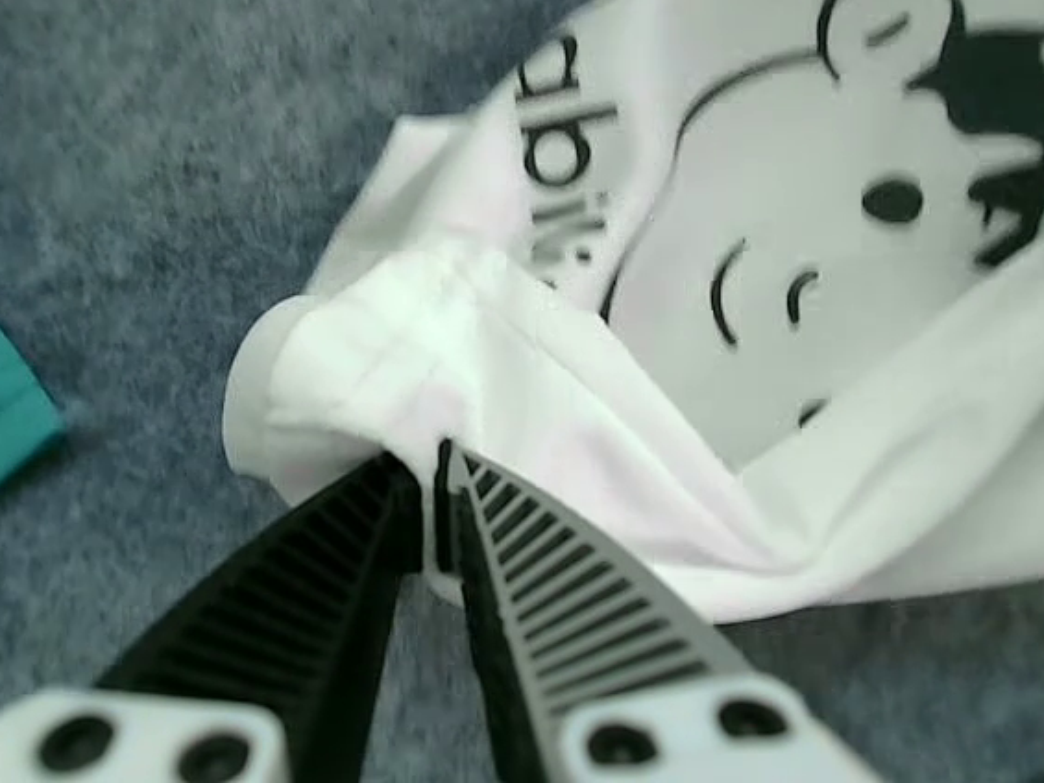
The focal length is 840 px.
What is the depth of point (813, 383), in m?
0.17
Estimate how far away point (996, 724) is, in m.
0.17
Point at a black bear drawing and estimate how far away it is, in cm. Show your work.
Pixel: (893, 202)
Endpoints: (749, 63), (948, 306)
Size in pixels = sqrt((948 - 749)^2 + (306 - 63)^2) = 314 px
Physical size ≈ 6.3 cm
Depth = focal length * physical size / size in pixels = 840 * 6.3 / 314 = 16.9 cm
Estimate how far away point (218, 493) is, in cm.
17.8
